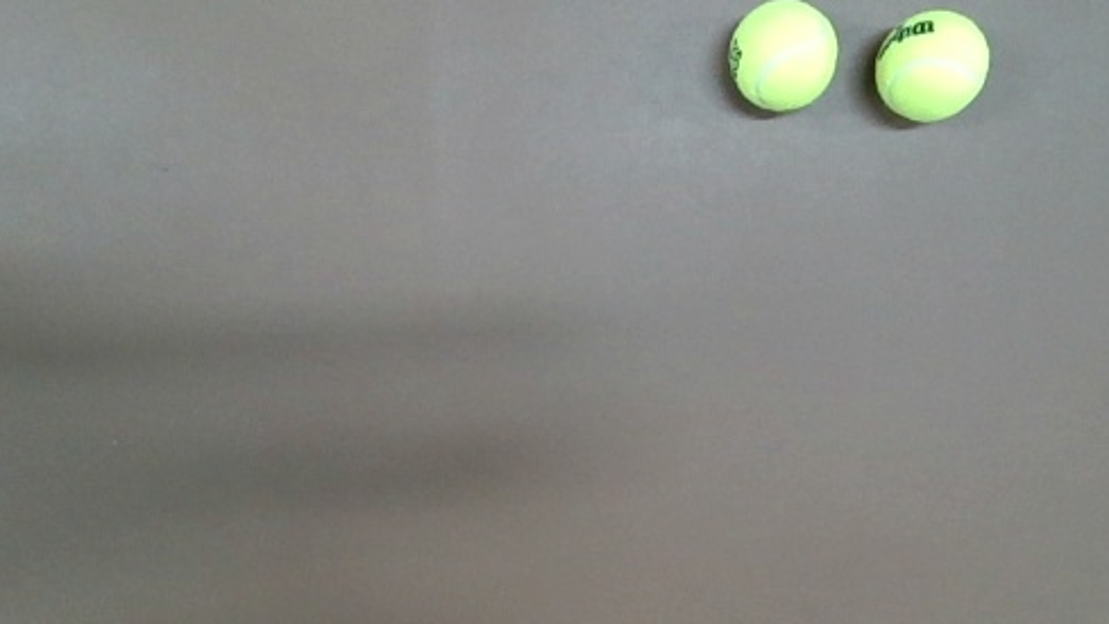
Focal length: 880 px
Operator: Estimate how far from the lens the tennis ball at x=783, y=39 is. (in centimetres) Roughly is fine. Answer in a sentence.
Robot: The tennis ball at x=783, y=39 lies at roughly 53 cm from the camera.
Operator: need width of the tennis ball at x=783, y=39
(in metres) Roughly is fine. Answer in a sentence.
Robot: Side to side, the width of the tennis ball at x=783, y=39 is about 0.07 m.
